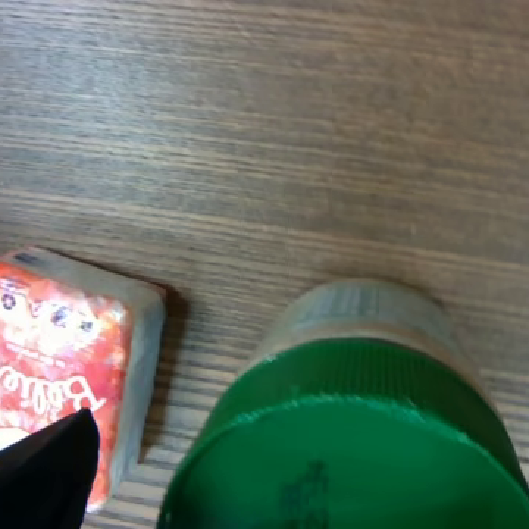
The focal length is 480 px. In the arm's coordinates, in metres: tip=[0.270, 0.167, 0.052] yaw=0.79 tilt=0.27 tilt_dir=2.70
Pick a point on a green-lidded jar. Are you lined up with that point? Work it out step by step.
Green-lidded jar: at (353, 440)
Where the gripper would land: (326, 438)
Error right in the image ≈ 0.006 m
Error up in the image ≈ 0.011 m
Image right, in the arm's axes = (cos(yaw), sin(yaw)) = (cos(0.79), sin(0.79)) = (0.704, 0.710)
Image up, in the arm's axes = (-sin(yaw), cos(yaw)) = (-0.710, 0.704)
Move = error right × image right + error up × image up = 0.006 × (0.704, 0.710) + 0.011 × (-0.710, 0.704) = (-0.004, 0.012) m
New position = tip + move = (0.270, 0.167) + (-0.004, 0.012) = (0.266, 0.179) m
Length of the move = √((-0.004)² + 0.012²) = 0.013 m
Lined up (within 0.02 m)? 0.013 < 0.02, so yes
